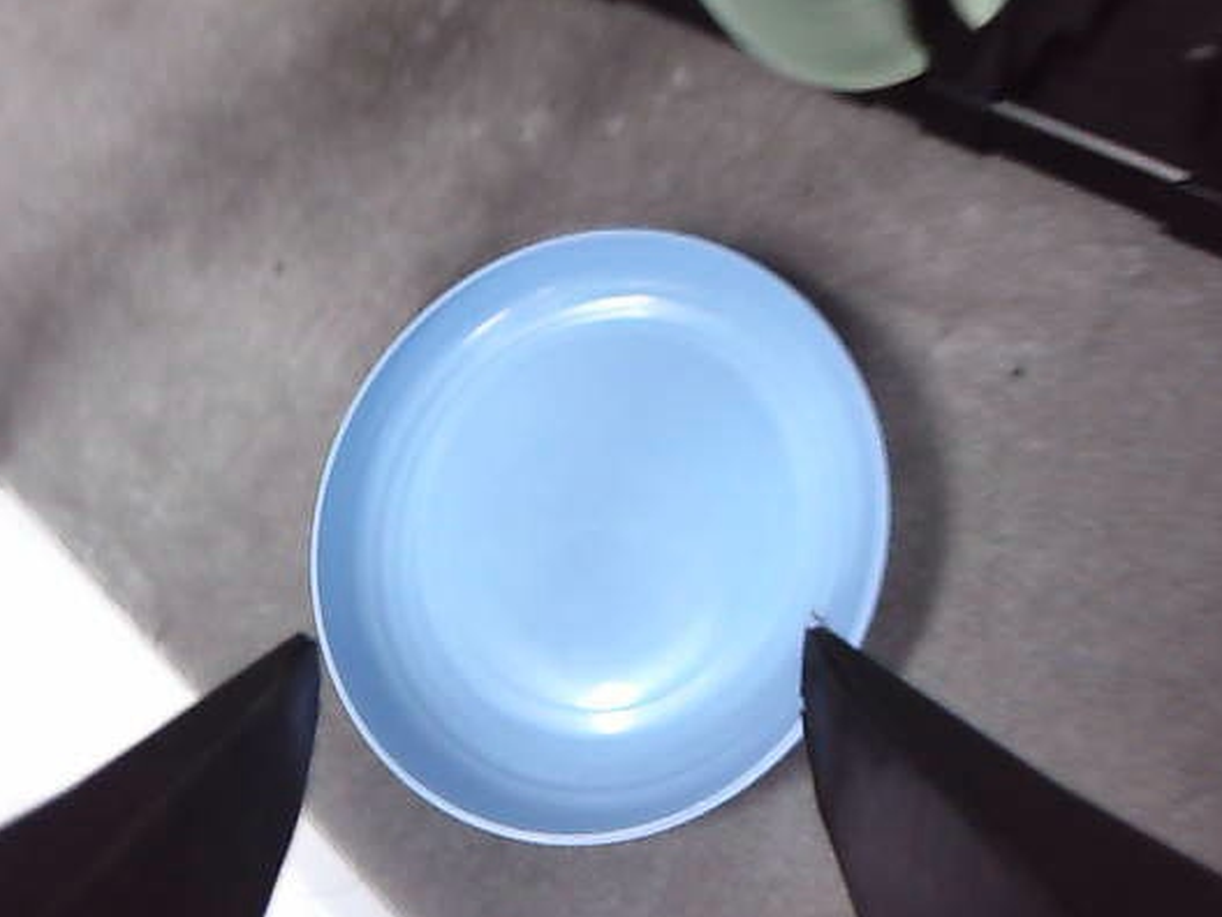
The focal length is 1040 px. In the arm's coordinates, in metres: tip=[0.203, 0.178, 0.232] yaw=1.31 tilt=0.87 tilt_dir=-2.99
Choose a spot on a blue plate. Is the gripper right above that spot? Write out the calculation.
Blue plate: at (605, 524)
Going straight down, the gripper lands at: (876, 788)
Error right in the picture ≈ -0.076 m
Error up in the picture ≈ 0.084 m
Picture right, in the arm's axes = (cos(yaw), sin(yaw)) = (cos(1.31), sin(1.31)) = (0.258, 0.966)
Picture up, in the arm's axes = (-sin(yaw), cos(yaw)) = (-0.966, 0.258)
Move = error right × picture right + error up × picture up = -0.076 × (0.258, 0.966) + 0.084 × (-0.966, 0.258) = (-0.101, -0.052) m
Target = tip + move = (0.203, 0.178) + (-0.101, -0.052) = (0.102, 0.126) m
Length of the move = √((-0.101)² + (-0.052)²) = 0.114 m
Lined up (within 0.02 m)? 0.114 ≥ 0.02, so no
